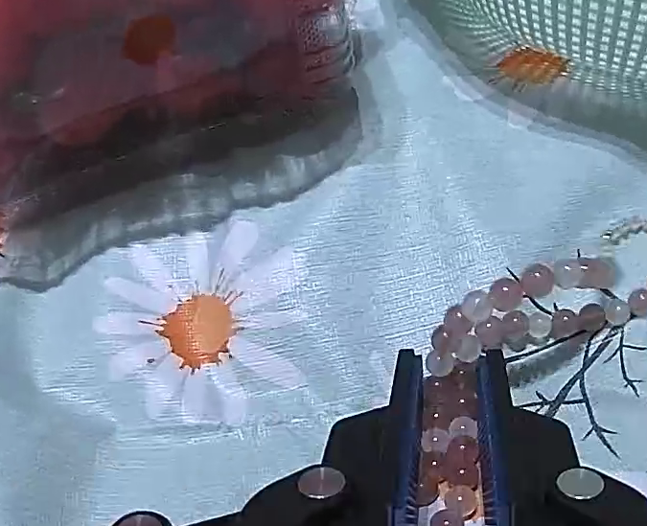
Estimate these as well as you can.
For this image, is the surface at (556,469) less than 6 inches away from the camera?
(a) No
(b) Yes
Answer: (b) Yes
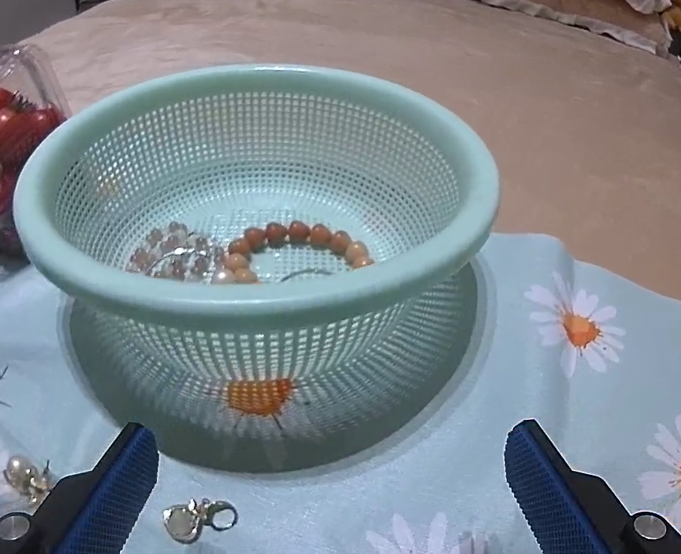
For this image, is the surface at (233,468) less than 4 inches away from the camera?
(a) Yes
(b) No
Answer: (b) No
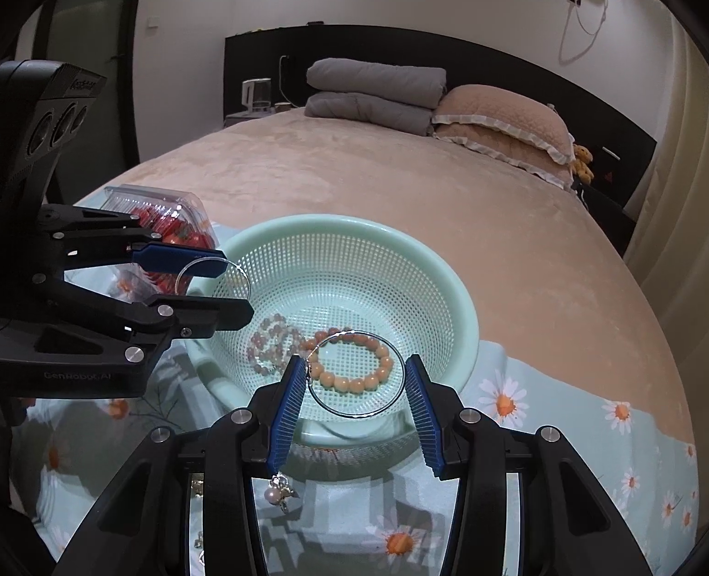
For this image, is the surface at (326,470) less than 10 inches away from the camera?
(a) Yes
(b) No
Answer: (a) Yes
